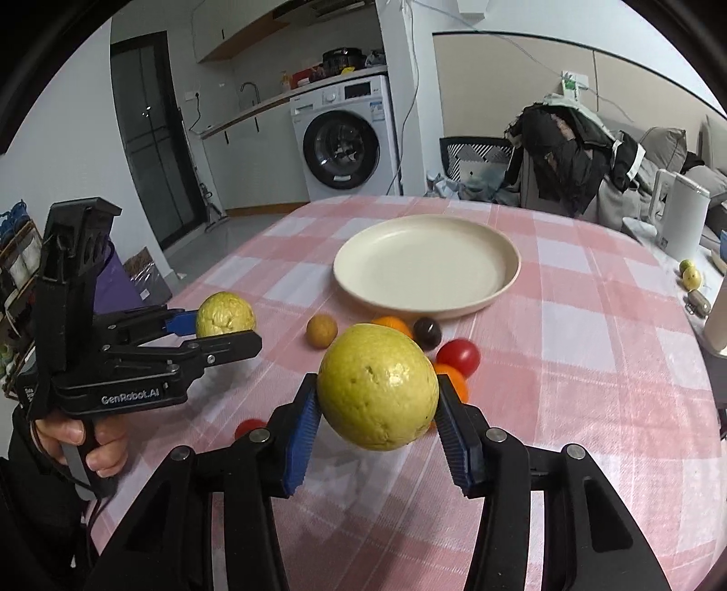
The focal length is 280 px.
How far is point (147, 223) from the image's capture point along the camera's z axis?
1219mm

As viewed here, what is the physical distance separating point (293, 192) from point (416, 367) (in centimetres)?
222.9

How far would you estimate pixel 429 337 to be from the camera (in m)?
0.220

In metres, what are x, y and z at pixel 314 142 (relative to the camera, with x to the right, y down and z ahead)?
(-0.388, -1.069, 1.473)

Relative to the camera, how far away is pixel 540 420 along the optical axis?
161mm

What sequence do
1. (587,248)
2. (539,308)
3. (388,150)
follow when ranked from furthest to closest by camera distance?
(388,150)
(587,248)
(539,308)

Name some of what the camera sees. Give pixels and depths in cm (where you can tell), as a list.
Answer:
- small brown fruit (321, 331): 23.4 cm
- yellow-green guava (377, 387): 9.5 cm
- white kettle (682, 214)

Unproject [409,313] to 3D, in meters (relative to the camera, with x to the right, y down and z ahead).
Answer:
(0.028, 0.000, 0.238)

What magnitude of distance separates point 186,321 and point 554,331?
1.002 feet

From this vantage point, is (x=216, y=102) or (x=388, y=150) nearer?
(x=388, y=150)

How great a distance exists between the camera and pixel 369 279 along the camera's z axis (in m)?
0.314

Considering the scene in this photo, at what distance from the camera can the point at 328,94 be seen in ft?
4.071

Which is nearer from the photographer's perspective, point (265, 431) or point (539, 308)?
point (265, 431)

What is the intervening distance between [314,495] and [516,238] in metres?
0.390

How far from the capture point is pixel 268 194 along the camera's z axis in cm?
209.7

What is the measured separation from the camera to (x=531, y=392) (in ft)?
0.592

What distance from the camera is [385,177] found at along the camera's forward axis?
4.932ft

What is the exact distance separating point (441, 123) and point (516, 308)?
6.034ft
